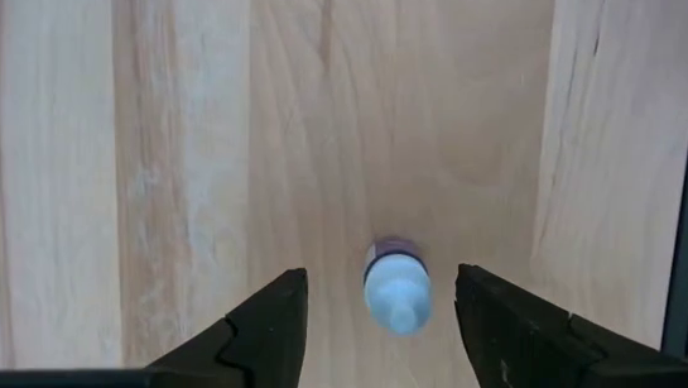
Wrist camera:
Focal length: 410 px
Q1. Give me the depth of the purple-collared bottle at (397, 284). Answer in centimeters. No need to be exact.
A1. 11 centimeters

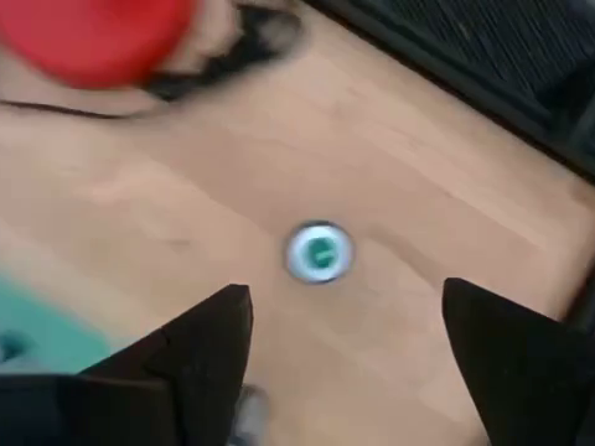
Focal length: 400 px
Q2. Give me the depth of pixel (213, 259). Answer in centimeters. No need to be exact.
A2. 28 centimeters

